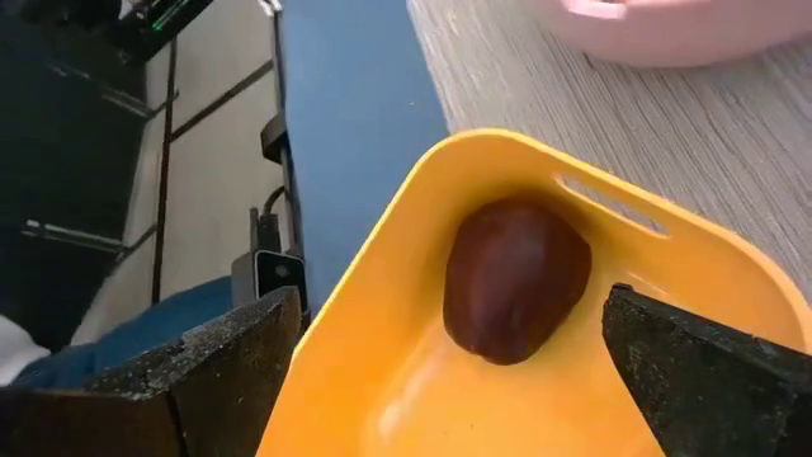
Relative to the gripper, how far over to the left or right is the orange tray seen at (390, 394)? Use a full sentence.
The left/right displacement of the orange tray seen at (390, 394) relative to the tool tip is 21 mm to the left.
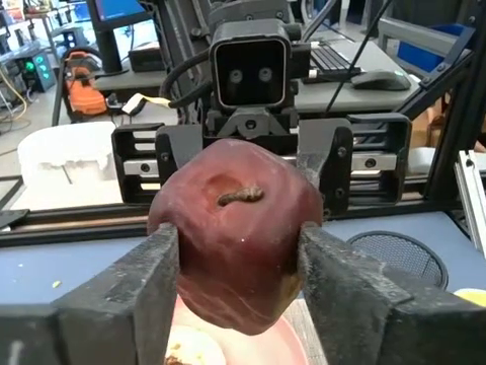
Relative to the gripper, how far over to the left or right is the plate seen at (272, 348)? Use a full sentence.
The left/right displacement of the plate seen at (272, 348) relative to the tool tip is 53 mm to the right.
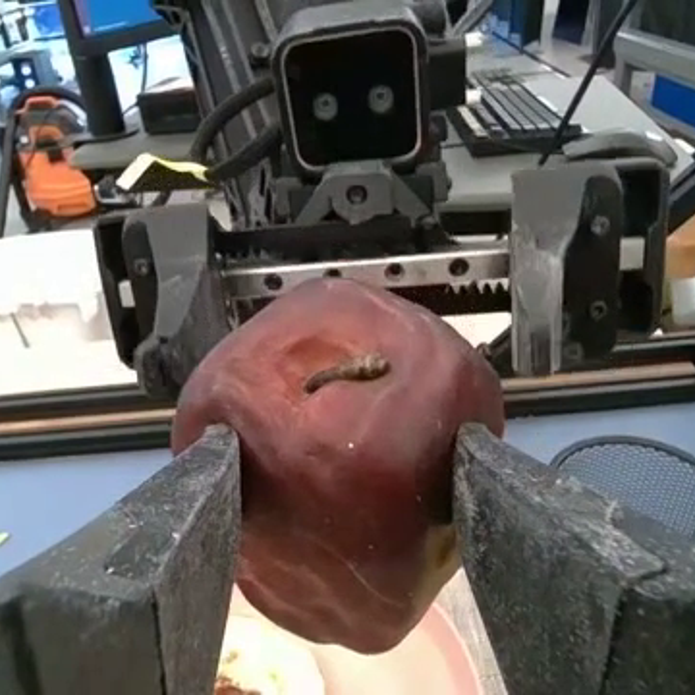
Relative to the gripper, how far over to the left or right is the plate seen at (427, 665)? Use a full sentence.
The left/right displacement of the plate seen at (427, 665) relative to the tool tip is 60 mm to the right.
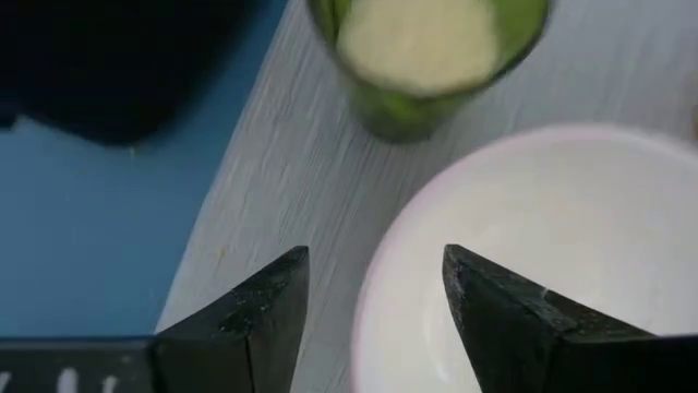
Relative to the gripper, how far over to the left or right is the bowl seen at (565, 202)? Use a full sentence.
The left/right displacement of the bowl seen at (565, 202) relative to the tool tip is 105 mm to the right.
